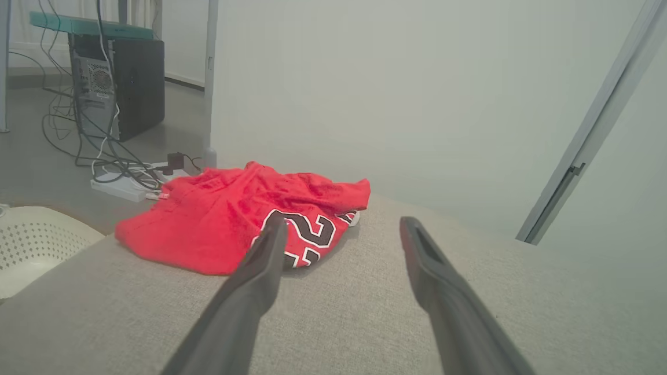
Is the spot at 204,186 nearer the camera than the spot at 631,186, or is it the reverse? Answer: spot at 204,186
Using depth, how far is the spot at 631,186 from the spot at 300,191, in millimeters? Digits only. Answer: 844
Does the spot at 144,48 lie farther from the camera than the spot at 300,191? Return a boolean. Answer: true
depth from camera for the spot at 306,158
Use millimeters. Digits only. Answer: 856
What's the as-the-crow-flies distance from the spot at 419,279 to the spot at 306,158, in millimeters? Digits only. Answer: 790
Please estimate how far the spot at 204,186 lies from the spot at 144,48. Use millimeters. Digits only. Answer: 1592
